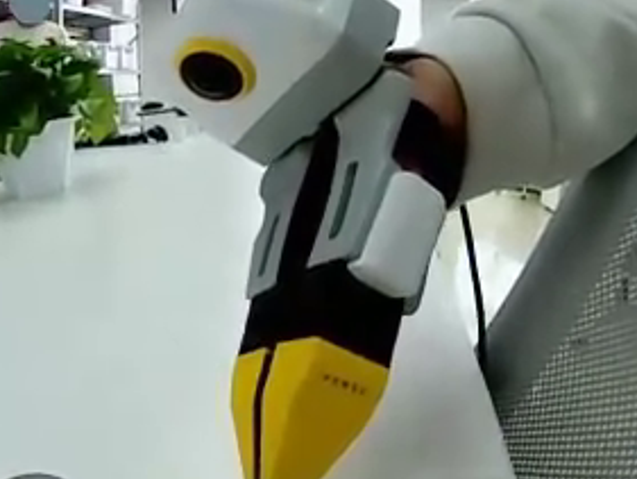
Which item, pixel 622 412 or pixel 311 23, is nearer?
pixel 311 23

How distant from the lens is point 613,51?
0.186 m

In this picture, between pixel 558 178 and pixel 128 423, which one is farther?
pixel 558 178

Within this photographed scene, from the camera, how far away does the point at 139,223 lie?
0.509 metres

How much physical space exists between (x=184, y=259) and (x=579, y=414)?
0.316 meters

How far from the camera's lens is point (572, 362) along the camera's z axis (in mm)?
201

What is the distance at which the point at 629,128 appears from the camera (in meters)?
0.202

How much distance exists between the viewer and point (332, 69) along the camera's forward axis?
0.475ft

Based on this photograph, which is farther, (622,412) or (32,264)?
(32,264)

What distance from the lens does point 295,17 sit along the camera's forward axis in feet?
0.449

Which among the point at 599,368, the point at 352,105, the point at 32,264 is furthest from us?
the point at 32,264

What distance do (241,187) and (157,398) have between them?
0.512m

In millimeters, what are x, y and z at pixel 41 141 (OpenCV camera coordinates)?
(-446, -179, 686)

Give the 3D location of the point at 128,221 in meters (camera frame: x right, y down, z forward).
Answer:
(-0.215, -0.026, 0.517)

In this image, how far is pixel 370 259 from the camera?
0.396ft

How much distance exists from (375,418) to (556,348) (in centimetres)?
10.1

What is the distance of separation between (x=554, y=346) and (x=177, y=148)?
121.0 centimetres

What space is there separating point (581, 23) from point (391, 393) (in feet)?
0.672

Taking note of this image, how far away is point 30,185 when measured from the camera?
0.698 m

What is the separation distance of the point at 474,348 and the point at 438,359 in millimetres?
32

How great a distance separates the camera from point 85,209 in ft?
1.928

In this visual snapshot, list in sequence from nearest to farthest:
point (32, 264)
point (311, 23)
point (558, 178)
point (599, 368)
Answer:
point (311, 23) < point (599, 368) < point (558, 178) < point (32, 264)

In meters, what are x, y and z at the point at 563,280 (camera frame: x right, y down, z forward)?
(0.130, 0.017, 0.231)
